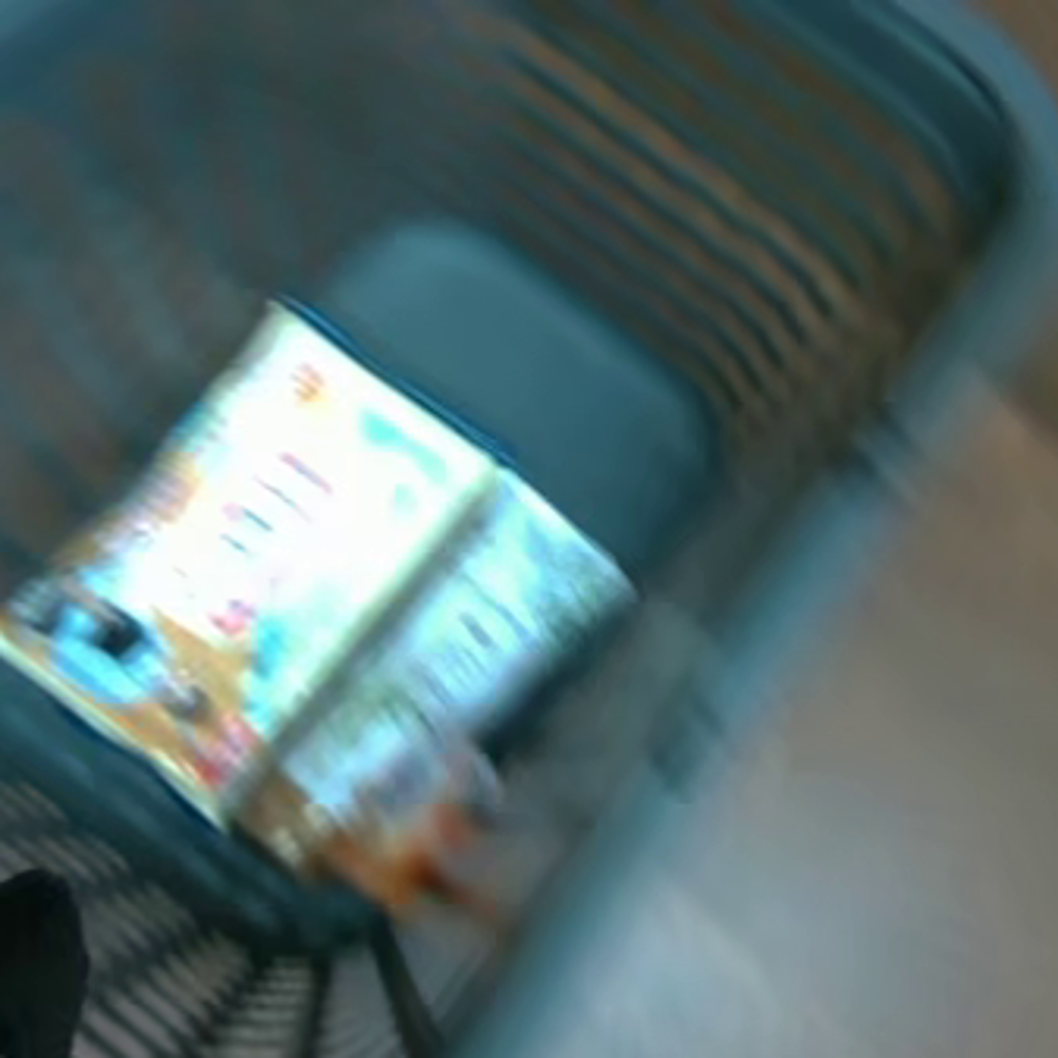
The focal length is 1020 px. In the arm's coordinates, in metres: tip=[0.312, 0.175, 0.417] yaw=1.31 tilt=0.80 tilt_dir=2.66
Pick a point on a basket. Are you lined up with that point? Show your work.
Basket: pixel (676, 224)
Spot straight below the gripper: (408, 909)
Error right in the picture ≈ 0.102 m
Error up in the picture ≈ 0.311 m
Picture right, in the arm's axes = (cos(yaw), sin(yaw)) = (cos(1.31), sin(1.31)) = (0.258, 0.966)
Picture up, in the arm's axes = (-sin(yaw), cos(yaw)) = (-0.966, 0.258)
Move = error right · picture right + error up · picture up = 0.102 · (0.258, 0.966) + 0.311 · (-0.966, 0.258) = (-0.274, 0.179) m
Target = tip + move = (0.312, 0.175) + (-0.274, 0.179) = (0.038, 0.354) m
Distance to move = √((-0.274)² + 0.179²) = 0.327 m
Lined up (within 0.02 m)? 0.327 ≥ 0.02, so no
